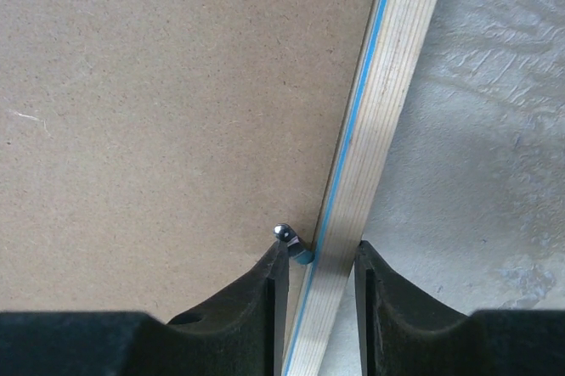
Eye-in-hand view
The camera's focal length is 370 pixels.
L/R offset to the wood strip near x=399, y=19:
24 mm to the right.
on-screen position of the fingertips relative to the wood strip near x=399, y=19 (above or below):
Below.
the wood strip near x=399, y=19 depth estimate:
113 mm.
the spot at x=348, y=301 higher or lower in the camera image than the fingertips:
Lower.
